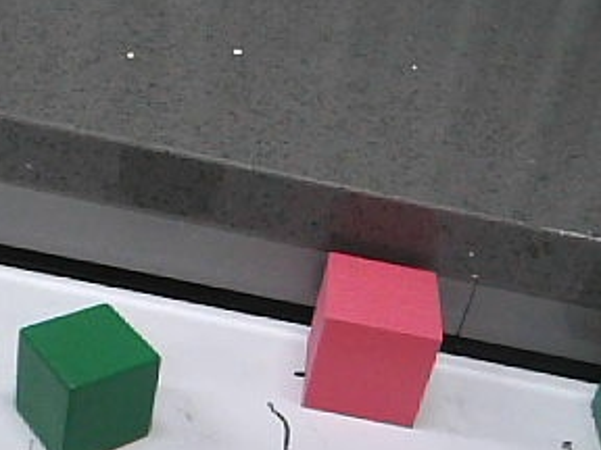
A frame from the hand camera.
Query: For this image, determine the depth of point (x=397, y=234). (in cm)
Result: About 55.5 centimeters
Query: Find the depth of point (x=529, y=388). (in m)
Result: About 0.582 meters
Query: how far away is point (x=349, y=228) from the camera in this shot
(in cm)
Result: About 55.5 centimeters
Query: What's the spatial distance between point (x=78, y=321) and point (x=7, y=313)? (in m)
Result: About 0.089 meters
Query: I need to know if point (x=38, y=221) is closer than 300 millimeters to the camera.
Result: No
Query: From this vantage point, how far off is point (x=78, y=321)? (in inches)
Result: About 18.7 inches
